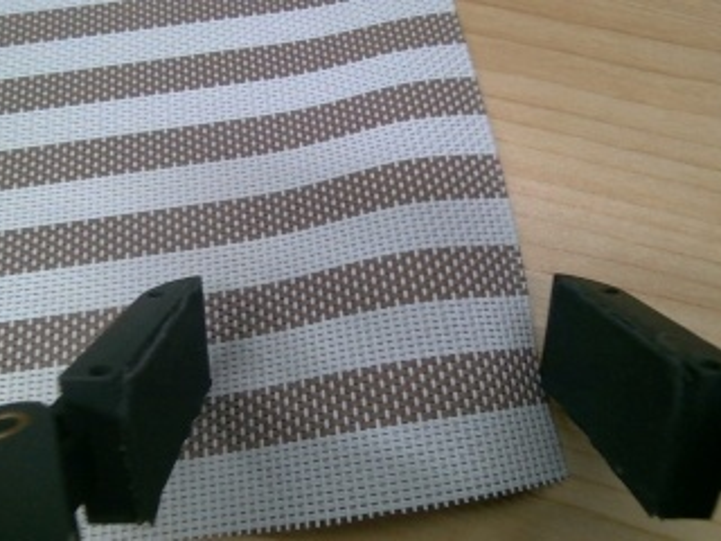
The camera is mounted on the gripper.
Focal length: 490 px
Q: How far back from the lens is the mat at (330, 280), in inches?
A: 4.8 inches
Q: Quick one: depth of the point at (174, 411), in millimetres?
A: 74 millimetres
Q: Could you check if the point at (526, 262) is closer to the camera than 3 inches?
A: No
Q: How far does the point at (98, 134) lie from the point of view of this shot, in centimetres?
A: 13.3 centimetres
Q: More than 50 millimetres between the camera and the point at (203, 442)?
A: Yes
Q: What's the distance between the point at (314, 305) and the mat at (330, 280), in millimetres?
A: 7 millimetres
